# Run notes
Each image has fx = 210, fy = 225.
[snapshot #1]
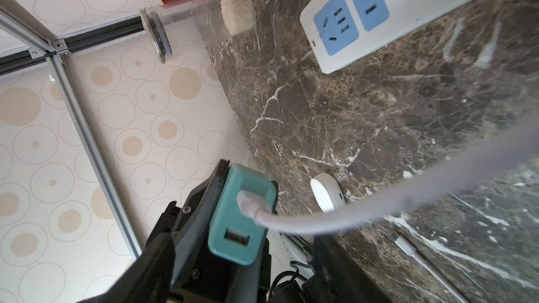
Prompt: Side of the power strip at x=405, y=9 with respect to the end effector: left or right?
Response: Right

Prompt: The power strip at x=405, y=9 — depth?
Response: ~12cm

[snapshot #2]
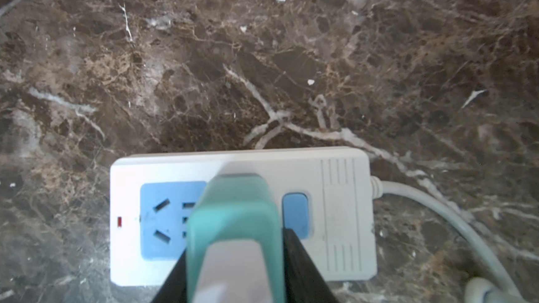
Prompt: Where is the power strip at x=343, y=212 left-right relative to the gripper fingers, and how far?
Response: Right by 5cm

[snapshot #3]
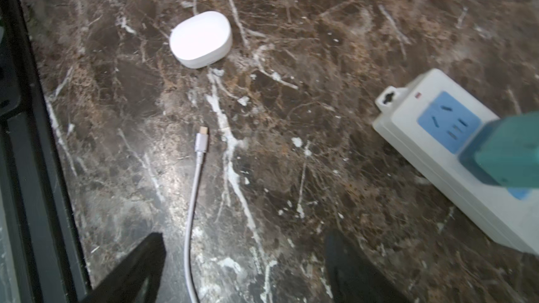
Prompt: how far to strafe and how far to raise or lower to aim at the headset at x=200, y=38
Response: Left by 4cm; up by 7cm

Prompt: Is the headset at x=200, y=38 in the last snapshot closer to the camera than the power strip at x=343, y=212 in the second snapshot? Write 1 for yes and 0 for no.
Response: 0

